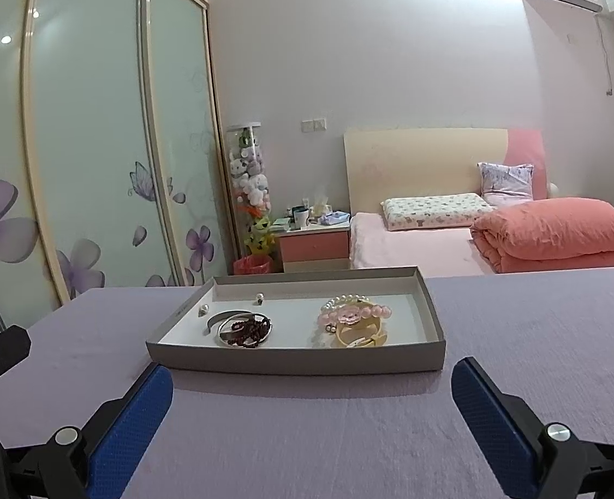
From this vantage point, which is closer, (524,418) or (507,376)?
(524,418)

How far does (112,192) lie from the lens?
126.7 centimetres

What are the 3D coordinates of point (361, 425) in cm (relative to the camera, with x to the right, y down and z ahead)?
(4.4, 14.5, 24.9)

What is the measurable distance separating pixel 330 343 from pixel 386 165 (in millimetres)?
2009

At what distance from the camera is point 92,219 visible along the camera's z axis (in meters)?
1.14

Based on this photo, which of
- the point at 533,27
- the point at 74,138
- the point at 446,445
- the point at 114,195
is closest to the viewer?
the point at 446,445

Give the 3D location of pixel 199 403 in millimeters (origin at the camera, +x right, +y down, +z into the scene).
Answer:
(-107, 150, 296)

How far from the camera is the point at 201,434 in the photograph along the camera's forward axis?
9.94 inches

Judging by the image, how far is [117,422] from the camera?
0.07 metres

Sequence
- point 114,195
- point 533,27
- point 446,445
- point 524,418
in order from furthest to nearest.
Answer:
point 533,27 → point 114,195 → point 446,445 → point 524,418

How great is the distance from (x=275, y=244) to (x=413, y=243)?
3.233 feet

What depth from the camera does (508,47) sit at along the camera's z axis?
6.066 ft

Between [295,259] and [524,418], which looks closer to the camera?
[524,418]

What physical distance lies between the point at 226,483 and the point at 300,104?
235.8 cm

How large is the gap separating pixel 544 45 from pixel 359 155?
1.84 meters

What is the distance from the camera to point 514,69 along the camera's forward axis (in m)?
1.89

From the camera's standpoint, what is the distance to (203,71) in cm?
211.5

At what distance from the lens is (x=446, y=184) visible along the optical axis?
7.065ft

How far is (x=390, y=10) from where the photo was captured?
1.93 meters

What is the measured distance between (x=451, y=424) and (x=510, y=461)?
0.20 m

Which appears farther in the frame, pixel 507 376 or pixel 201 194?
pixel 201 194

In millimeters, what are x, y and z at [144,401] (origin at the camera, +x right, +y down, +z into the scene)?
(-50, 46, 87)

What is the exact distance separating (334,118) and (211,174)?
936 mm
